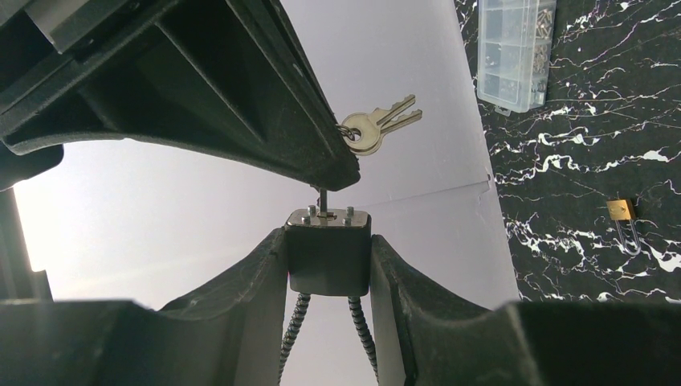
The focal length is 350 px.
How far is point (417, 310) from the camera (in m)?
0.066
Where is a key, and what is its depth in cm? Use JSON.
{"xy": [374, 125], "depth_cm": 12.9}
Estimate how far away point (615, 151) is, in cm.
44.1
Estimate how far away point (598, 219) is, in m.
0.493
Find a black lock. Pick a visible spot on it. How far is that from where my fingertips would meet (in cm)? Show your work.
Where the fingertips would meet: pixel (328, 237), depth ≈ 14.9 cm
Black lock: pixel (327, 235), depth ≈ 12.9 cm
Ahead = object depth - fingertip depth = 12.9 - 14.9 = -2.0 cm
Right of the fingertips ≈ 0.0 cm
Down from the fingertips ≈ -0.3 cm
Distance = √(ahead² + right² + down²) = √((-2.0)² + 0.0² + (-0.3)²) = 2.0 cm
